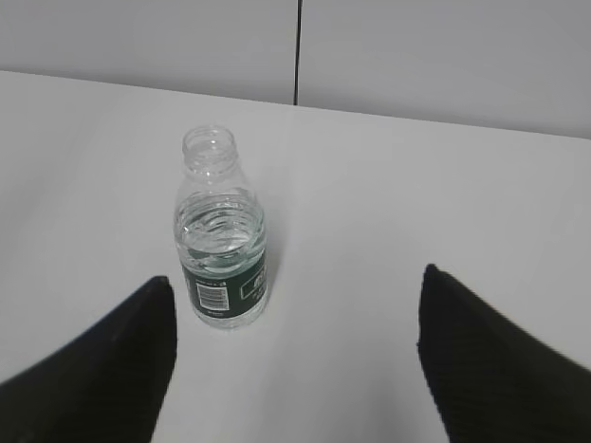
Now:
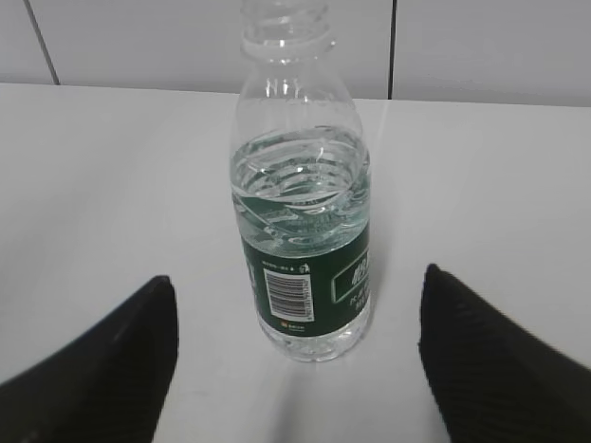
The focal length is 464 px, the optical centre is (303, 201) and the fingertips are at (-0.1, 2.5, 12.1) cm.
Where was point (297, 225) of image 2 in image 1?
[219, 262]
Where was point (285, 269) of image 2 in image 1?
[210, 284]
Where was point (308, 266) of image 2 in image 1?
[225, 282]
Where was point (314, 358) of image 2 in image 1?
[229, 328]
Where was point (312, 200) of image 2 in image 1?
[228, 250]
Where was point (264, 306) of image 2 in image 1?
[195, 301]
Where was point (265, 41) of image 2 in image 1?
[197, 170]
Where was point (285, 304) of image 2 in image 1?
[210, 301]
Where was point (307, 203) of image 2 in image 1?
[225, 252]
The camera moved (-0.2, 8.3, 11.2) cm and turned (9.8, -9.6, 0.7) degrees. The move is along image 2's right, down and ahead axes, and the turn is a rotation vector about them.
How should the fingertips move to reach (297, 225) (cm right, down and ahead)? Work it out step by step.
Same point in image 1: (219, 262)
Lens distortion: small
With the camera's turn undone = (219, 262) rotated by (-9.8, 9.6, -0.7) degrees = (297, 344)
Parallax in y = 344 - 225 = 119 px
Pixels from centre = 344 - 201 = 143 px
Depth = (focal length * move down - pixels from centre * move ahead) / parallax = (464 * 8.3 - 143 * 11.2) / 119 = (3851.2 - 1601.6) / 119 = 2249.6 / 119 = 18.9 cm
Right of the camera = (x - centre x) * depth / focal length = (297 - 303) * 18.9 / 464 = -0.2 cm
Down from the camera = (y - centre y) * depth / focal length = (225 - 201) * 18.9 / 464 = 1.0 cm
Offset = (right, down, depth) - fingertips = (-0.2, 1.0, 18.9) - (-0.1, 2.5, 12.1) = (-0.1, -1.5, 6.8) cm
Between the fingers? no
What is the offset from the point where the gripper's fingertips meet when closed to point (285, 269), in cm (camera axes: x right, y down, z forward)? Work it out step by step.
Same point in image 1: (210, 284)
Lens distortion: small
With the camera's turn undone = (210, 284) rotated by (-9.8, 9.6, -0.7) degrees = (288, 368)
Parallax in y = 368 - 269 = 99 px
Pixels from centre = 368 - 201 = 167 px
Depth = (focal length * move down - pixels from centre * move ahead) / parallax = (464 * 8.3 - 167 * 11.2) / 99 = (3851.2 - 1870.4) / 99 = 1980.8 / 99 = 20.0 cm
Right of the camera = (x - centre x) * depth / focal length = (285 - 303) * 20.0 / 464 = -0.8 cm
Down from the camera = (y - centre y) * depth / focal length = (269 - 201) * 20.0 / 464 = 2.9 cm
Offset = (right, down, depth) - fingertips = (-0.8, 2.9, 20.0) - (-0.1, 2.5, 12.1) = (-0.7, 0.4, 7.9) cm
Between the fingers? no
